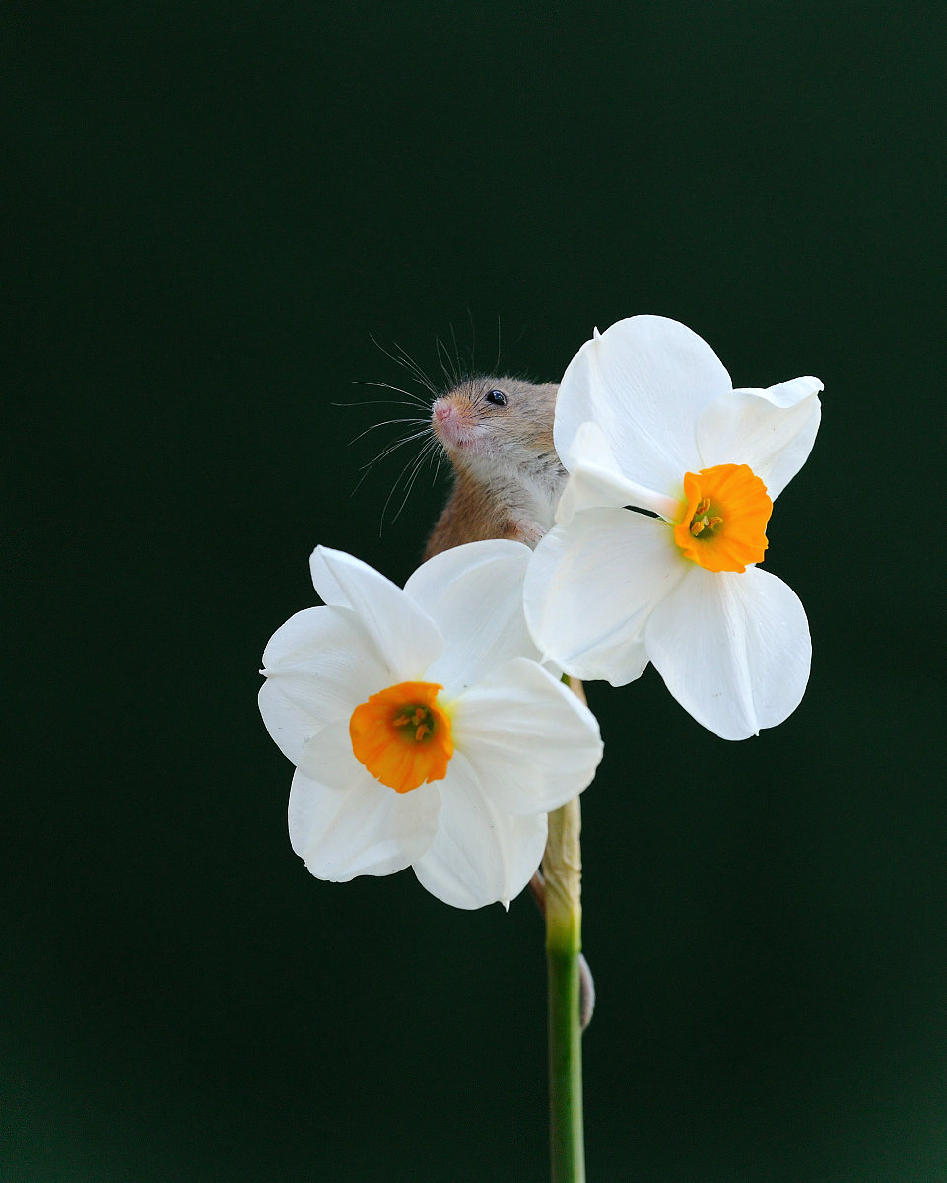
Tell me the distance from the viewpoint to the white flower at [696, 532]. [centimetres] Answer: It's roughly 22.4 centimetres from the lens.
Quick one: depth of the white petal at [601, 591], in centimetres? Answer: Roughly 21.9 centimetres.
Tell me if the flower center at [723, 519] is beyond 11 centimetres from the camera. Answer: yep
